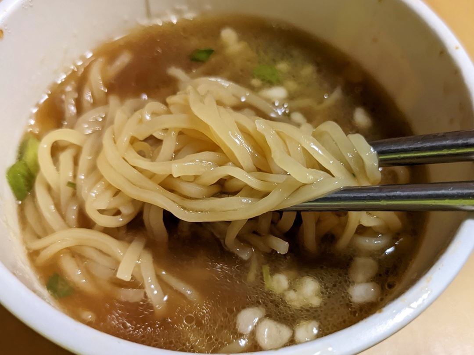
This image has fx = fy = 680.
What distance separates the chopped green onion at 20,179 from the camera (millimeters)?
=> 147
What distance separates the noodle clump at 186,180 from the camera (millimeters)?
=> 139
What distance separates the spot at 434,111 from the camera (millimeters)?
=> 147
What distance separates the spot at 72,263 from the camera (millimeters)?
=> 142
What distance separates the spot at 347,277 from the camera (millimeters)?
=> 140
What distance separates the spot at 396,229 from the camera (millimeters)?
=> 143
